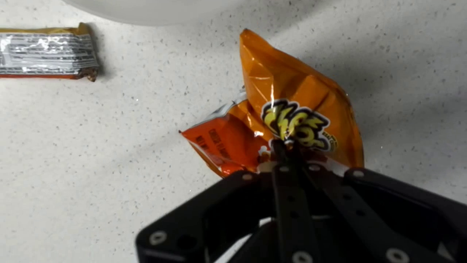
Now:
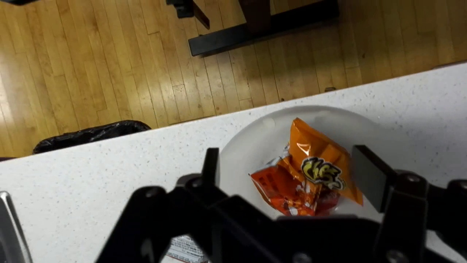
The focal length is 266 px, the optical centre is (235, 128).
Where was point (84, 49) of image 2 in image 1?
out of view
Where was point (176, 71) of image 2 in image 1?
out of view
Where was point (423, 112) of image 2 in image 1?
out of view
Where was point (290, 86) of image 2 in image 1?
out of view
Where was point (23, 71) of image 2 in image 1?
out of view
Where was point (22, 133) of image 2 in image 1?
out of view
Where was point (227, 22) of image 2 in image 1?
out of view
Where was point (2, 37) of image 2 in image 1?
out of view
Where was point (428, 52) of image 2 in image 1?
out of view
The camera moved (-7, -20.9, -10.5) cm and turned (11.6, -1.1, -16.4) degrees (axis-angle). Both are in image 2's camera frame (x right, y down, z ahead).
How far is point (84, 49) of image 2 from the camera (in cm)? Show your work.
Same point in image 1: out of view, so can't triangulate
Depth by eye ~ 129.4 cm
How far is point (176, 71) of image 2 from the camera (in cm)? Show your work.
Same point in image 1: out of view, so can't triangulate
Depth by eye ~ 123.8 cm
